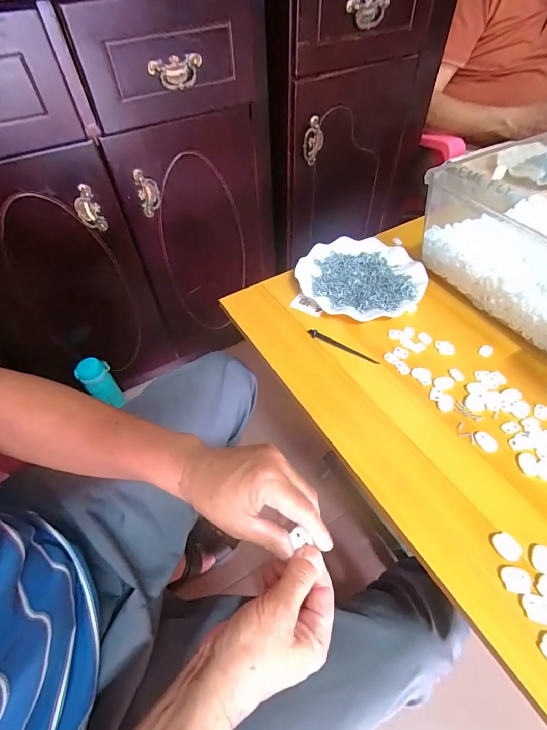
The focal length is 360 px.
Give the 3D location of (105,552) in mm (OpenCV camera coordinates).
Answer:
(-182, 203, 396)

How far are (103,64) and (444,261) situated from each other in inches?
23.00

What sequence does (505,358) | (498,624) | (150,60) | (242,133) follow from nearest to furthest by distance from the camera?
(498,624)
(505,358)
(150,60)
(242,133)

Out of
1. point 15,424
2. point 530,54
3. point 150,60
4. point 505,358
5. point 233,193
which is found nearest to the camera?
point 15,424

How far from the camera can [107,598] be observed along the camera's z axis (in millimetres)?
401

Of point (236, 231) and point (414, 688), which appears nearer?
point (414, 688)

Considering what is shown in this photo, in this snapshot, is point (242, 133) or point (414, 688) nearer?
point (414, 688)

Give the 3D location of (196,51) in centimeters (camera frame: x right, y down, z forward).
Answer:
(-12.4, -50.3, 58.6)

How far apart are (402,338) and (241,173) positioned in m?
0.529

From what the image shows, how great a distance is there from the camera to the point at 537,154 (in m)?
0.795

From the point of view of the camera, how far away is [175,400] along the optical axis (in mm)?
562

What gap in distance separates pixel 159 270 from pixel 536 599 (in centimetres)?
82.0

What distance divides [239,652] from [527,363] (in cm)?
45.5

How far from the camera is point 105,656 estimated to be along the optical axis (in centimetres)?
34.3

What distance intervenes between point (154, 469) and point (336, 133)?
0.809m

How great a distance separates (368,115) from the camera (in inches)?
33.29

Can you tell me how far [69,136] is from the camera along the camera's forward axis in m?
0.589

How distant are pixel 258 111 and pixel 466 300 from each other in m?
0.520

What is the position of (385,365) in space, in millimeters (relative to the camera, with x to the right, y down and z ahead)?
(143, 0, 468)

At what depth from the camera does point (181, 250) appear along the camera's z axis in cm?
84.8

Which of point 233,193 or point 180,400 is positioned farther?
point 233,193

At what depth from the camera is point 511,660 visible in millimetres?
285

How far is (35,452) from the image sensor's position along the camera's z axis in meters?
0.347
